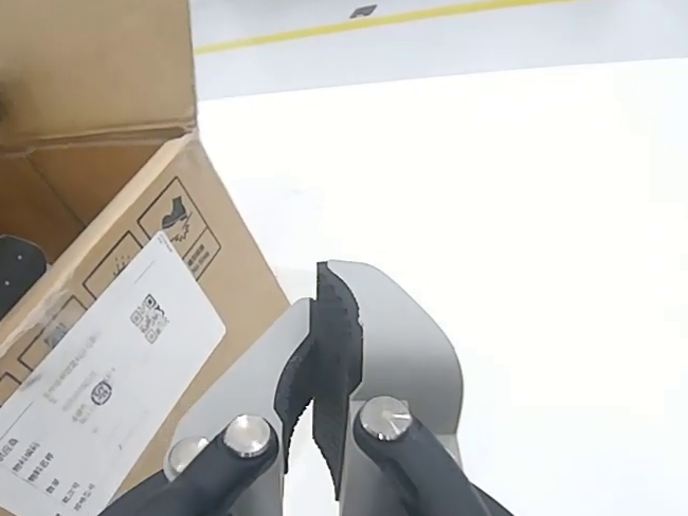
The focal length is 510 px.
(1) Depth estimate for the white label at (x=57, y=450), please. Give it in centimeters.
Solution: 20.5
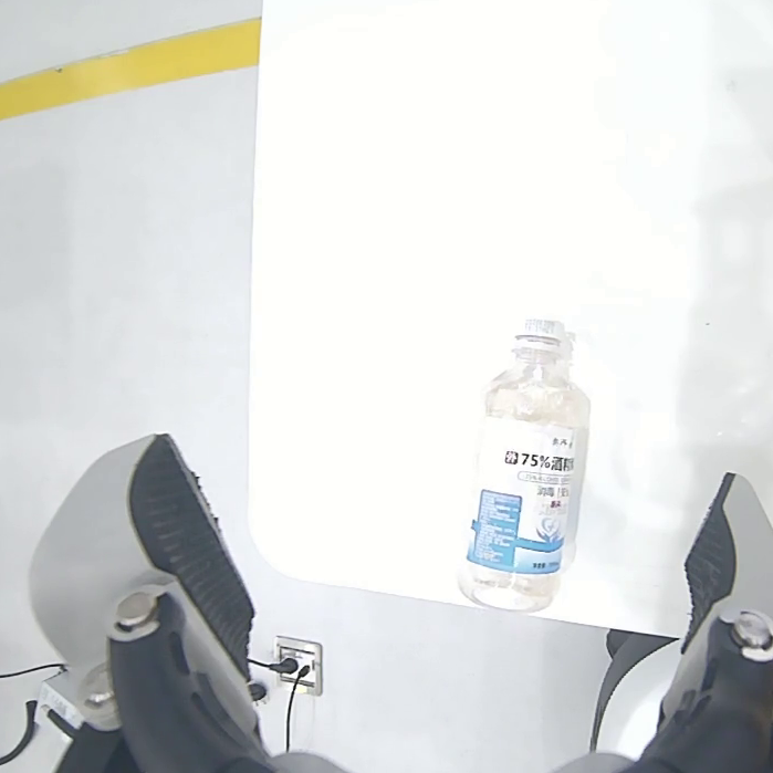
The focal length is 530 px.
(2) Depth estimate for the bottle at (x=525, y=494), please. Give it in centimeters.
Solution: 31.3
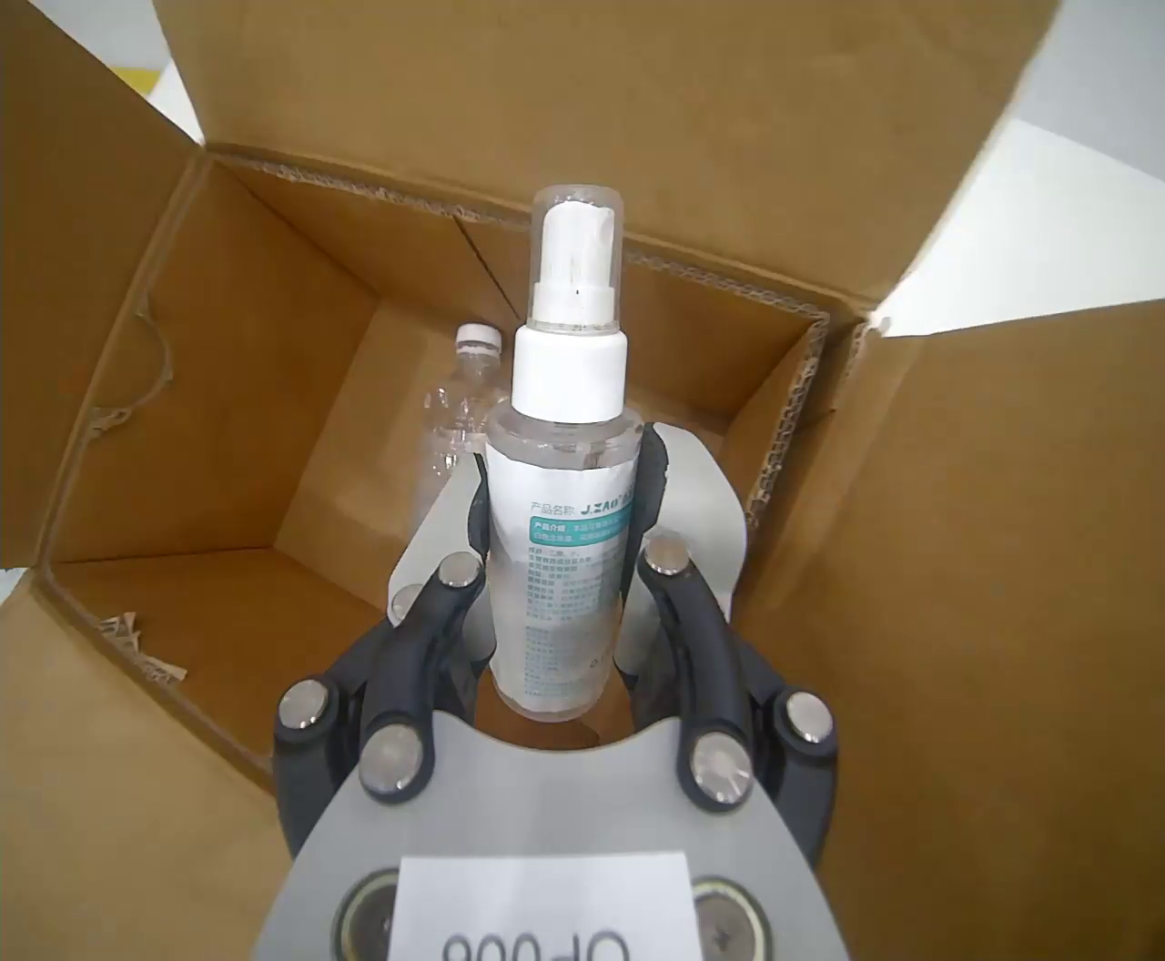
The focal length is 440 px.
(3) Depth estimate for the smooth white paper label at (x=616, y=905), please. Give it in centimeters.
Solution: 4.3
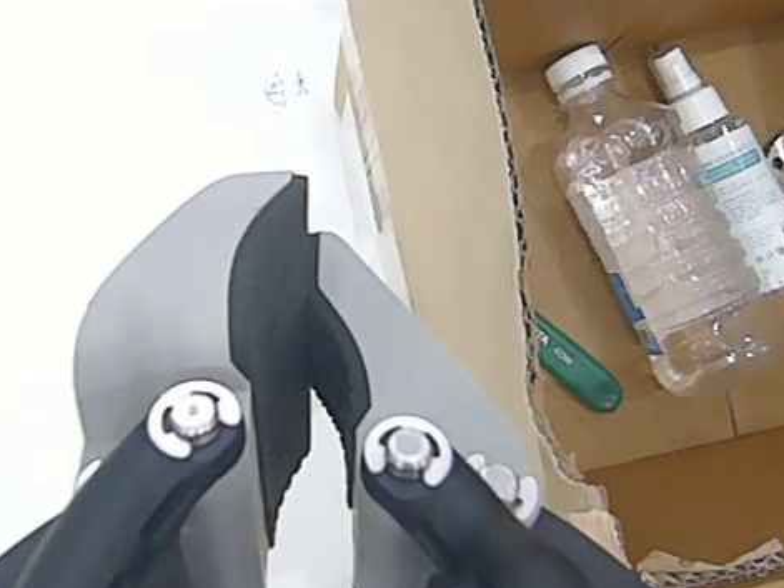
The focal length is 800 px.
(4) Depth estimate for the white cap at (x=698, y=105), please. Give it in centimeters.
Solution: 41.0
